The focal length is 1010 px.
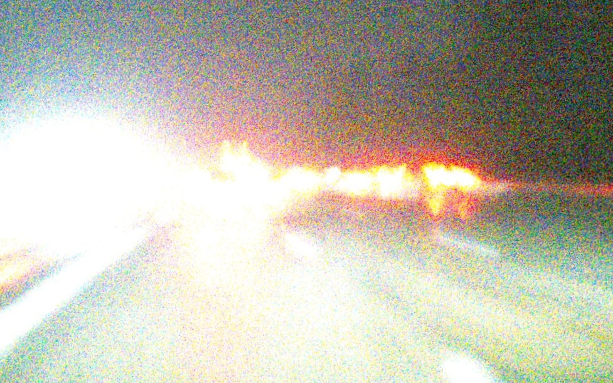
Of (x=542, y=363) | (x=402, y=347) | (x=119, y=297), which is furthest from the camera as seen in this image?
(x=119, y=297)

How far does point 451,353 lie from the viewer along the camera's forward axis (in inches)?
346

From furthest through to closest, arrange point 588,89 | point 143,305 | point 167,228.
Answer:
point 588,89 > point 167,228 > point 143,305

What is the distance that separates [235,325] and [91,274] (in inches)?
234

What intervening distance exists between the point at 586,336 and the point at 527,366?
1.76 m

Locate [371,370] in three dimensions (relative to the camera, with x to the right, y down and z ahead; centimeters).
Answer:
(50, 135, 806)

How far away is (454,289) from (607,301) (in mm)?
2077

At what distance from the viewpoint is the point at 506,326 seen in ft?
35.0

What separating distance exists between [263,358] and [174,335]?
5.13ft

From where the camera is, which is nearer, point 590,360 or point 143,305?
point 590,360

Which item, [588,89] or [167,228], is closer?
[167,228]

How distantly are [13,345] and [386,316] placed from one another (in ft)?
13.0

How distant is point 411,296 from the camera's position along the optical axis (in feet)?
42.8

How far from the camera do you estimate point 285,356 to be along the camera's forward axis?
8602 millimetres

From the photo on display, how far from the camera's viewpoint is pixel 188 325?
33.6 feet

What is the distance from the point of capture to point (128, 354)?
28.3ft

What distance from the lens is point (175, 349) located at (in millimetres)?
8637

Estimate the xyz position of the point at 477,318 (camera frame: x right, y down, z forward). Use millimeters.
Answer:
(1842, 1303, 11121)

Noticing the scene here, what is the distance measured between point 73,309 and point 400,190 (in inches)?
2750

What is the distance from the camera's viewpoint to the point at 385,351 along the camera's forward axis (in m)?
8.84

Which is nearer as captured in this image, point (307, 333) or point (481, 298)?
point (307, 333)

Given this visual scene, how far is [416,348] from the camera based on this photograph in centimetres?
923

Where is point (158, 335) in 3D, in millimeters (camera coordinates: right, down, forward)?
(-1403, 1299, 9540)
